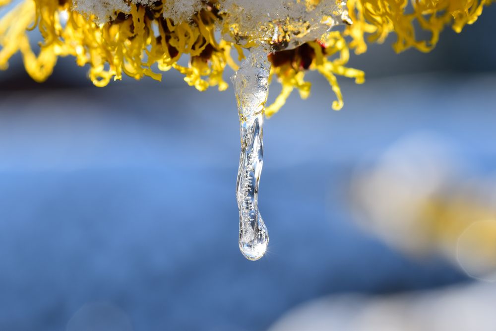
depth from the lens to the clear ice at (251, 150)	4.6in
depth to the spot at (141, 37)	4.4in
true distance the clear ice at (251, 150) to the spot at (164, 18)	0.9in
